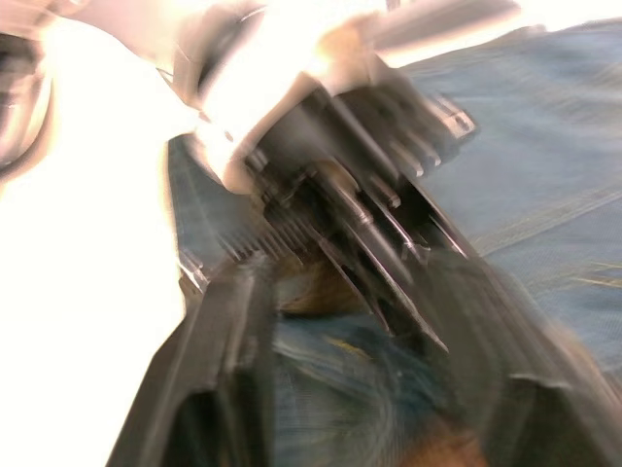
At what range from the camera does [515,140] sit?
25.0cm

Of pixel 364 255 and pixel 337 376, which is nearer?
pixel 364 255

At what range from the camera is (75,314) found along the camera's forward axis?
0.197m

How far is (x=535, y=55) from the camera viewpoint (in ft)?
1.019

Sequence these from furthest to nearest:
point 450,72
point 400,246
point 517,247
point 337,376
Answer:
point 450,72, point 517,247, point 337,376, point 400,246

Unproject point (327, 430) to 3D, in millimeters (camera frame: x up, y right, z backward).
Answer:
(-75, 6, -141)

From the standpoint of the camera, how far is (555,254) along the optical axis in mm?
192

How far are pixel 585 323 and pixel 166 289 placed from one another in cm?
20.3

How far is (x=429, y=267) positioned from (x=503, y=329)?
0.024 m

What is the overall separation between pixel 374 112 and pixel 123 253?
0.177m

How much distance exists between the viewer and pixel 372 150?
0.332 ft

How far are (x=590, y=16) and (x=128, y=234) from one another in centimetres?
44.0

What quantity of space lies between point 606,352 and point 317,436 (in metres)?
0.126

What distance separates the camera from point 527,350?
59 millimetres

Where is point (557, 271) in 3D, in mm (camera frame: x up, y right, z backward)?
(-21, 122, -185)

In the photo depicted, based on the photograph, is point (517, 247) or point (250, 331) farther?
point (517, 247)

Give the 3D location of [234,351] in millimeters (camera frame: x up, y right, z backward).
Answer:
(-20, -12, -61)

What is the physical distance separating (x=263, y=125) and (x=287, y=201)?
2.2cm

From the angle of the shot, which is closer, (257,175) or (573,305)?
(257,175)

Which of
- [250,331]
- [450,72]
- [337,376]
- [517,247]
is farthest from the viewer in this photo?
[450,72]

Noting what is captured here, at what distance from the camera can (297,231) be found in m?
0.108

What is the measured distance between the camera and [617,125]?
249 millimetres

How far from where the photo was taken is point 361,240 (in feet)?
0.322
